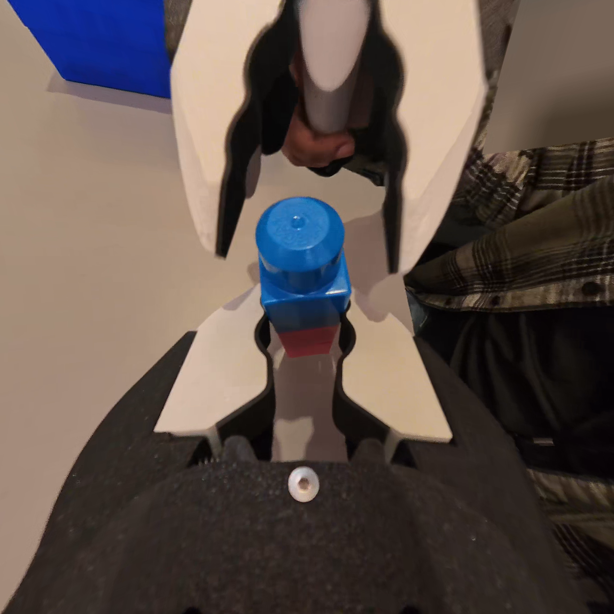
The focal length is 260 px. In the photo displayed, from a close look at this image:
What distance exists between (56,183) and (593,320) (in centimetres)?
52.8

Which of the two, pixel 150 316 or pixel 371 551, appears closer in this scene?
pixel 371 551

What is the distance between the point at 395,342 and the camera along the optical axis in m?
0.09

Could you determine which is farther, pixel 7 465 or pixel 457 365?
pixel 457 365

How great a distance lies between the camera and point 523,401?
25.3cm

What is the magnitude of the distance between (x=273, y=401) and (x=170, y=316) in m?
0.21

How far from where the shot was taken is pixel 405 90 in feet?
0.23

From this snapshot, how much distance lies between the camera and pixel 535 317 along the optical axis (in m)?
0.26

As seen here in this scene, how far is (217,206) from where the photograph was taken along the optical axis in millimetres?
75

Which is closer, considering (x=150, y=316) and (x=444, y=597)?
(x=444, y=597)

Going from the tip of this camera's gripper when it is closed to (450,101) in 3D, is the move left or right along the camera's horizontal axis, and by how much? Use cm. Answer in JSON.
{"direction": "right", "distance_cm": 4.0}

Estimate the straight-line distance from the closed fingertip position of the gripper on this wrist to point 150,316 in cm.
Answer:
17.6

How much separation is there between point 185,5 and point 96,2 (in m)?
0.32

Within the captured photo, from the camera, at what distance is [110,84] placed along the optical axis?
0.32 meters

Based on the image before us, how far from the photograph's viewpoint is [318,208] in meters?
0.08

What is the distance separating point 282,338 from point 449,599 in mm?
100

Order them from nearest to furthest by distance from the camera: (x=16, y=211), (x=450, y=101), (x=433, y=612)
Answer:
(x=433, y=612), (x=450, y=101), (x=16, y=211)

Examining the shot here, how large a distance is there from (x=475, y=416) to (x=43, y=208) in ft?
1.25

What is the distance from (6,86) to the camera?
0.30 metres

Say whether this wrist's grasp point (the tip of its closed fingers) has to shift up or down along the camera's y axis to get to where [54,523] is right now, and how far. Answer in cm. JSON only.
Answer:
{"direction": "down", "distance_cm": 4.9}

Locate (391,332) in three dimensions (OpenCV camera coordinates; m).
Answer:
(0.031, 0.009, 0.094)

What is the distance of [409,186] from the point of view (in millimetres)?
70

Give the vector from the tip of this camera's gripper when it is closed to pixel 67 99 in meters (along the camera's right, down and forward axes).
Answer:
(-0.286, -0.238, 0.165)

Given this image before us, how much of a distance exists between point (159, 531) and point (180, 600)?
0.40 inches

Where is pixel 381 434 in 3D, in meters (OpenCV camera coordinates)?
(0.019, 0.032, 0.064)

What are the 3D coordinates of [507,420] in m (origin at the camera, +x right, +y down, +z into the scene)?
(0.201, 0.114, 0.258)

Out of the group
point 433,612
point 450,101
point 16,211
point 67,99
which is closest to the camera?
point 433,612
